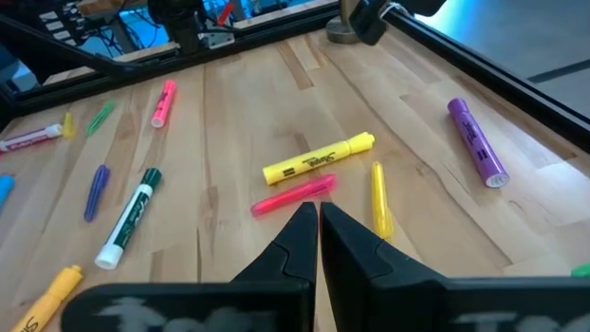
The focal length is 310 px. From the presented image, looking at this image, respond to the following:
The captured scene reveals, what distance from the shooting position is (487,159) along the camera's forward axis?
0.884 ft

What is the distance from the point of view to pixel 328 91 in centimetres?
43.1

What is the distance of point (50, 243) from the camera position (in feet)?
1.046

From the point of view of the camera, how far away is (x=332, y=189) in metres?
0.300

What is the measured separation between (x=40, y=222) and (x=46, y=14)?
5.136 feet

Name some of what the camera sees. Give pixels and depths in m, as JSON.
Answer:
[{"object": "pink highlighter", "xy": [293, 197], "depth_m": 0.295}]

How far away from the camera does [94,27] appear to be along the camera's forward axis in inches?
59.65

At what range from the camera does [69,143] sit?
0.462m

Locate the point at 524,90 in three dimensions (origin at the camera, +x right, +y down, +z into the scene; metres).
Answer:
(0.241, -0.079, 0.322)

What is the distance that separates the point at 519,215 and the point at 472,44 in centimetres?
232.5

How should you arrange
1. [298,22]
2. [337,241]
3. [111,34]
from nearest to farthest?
[337,241]
[298,22]
[111,34]

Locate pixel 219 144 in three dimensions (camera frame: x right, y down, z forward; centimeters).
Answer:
(-9.5, -2.7, 38.8)

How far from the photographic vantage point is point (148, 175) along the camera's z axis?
13.61 inches

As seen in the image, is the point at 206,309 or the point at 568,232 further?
the point at 568,232

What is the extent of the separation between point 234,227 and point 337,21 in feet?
1.448

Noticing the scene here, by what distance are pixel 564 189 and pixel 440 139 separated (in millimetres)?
109

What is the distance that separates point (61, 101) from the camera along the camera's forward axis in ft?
1.880

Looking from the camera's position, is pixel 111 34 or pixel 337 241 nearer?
pixel 337 241
